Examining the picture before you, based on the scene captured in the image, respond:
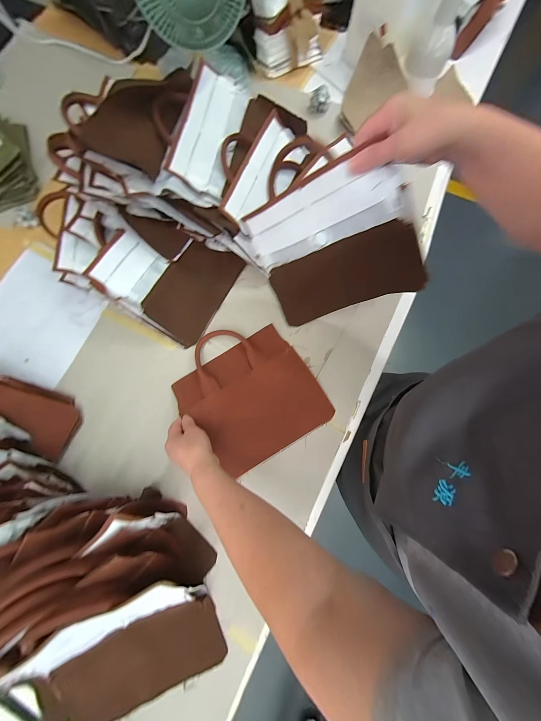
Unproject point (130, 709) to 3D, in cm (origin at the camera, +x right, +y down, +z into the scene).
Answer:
(-21.6, 53.8, 37.8)

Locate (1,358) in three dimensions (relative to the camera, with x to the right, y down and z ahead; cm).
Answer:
(-54.5, -0.4, 49.9)

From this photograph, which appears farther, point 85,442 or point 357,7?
point 357,7

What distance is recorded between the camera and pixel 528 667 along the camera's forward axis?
4.37 inches

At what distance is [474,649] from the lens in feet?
0.41

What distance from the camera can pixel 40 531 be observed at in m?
0.32

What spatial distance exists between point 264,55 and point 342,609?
1.04m

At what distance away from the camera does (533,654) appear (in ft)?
0.38

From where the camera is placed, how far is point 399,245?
361 millimetres

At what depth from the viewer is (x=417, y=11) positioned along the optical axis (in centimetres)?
52.2

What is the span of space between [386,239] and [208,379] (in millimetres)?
374

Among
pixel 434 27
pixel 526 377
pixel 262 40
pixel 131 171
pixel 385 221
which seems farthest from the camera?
pixel 262 40

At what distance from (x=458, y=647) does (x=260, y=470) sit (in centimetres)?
34.7

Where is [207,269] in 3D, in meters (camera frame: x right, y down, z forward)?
(-0.134, -0.194, 0.523)

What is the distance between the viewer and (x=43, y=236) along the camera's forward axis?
55.7 cm

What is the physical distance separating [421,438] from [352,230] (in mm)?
298

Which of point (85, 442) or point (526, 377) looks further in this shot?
point (85, 442)

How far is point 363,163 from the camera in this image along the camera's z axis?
308mm

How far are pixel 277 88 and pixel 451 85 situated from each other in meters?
0.45

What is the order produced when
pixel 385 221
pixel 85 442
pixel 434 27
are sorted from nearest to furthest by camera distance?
1. pixel 385 221
2. pixel 85 442
3. pixel 434 27

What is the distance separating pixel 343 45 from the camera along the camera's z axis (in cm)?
66.1

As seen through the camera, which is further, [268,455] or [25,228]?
[25,228]

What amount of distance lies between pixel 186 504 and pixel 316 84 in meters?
1.02
